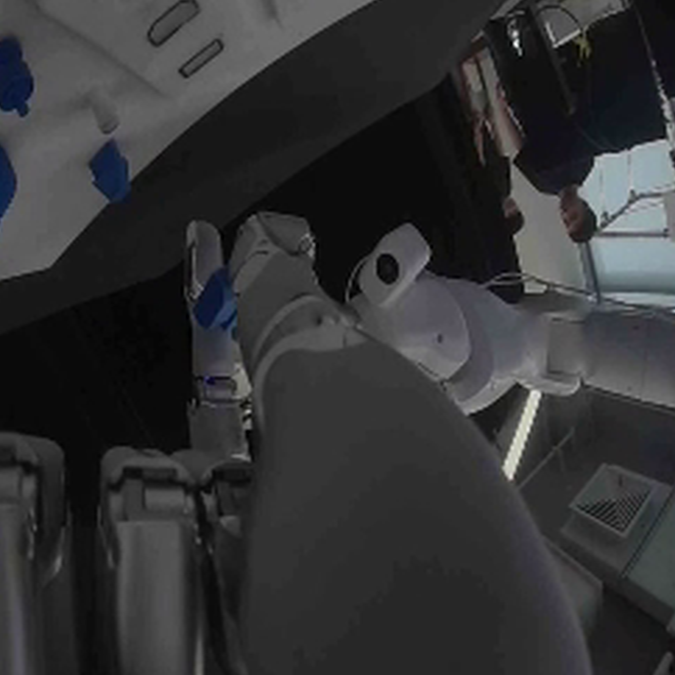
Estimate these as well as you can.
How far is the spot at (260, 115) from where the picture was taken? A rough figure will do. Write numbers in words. Thirty centimetres
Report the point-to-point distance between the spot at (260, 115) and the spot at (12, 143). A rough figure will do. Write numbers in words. Twenty-two centimetres
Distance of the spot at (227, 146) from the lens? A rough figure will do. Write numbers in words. Thirty-one centimetres
